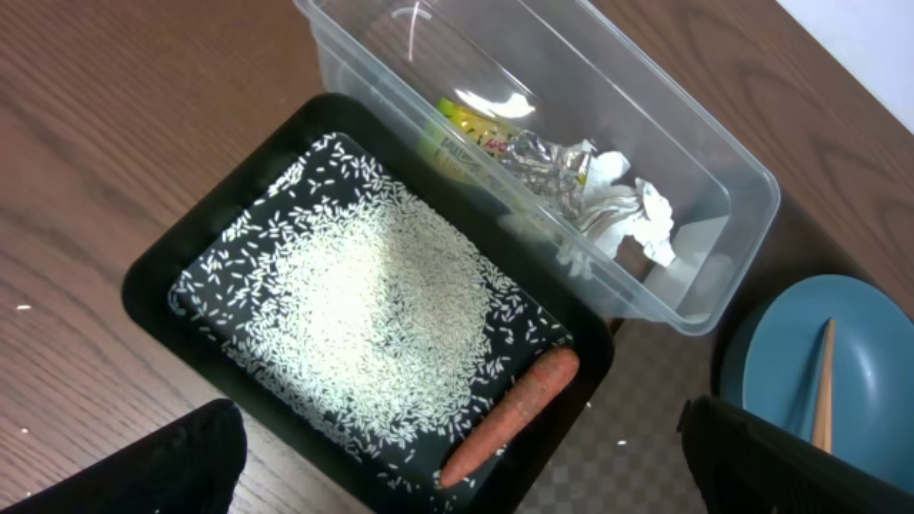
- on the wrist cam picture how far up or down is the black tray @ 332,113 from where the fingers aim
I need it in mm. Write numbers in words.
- up by twenty-one millimetres
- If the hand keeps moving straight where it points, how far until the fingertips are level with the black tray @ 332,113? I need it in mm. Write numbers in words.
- two hundred sixty millimetres
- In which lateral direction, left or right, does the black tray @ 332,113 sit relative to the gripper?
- left
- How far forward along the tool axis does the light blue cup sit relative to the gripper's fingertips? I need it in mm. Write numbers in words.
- two hundred forty-seven millimetres
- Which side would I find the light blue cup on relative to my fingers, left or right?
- right
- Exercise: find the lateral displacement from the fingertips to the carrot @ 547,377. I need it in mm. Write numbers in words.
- right by sixty-one millimetres
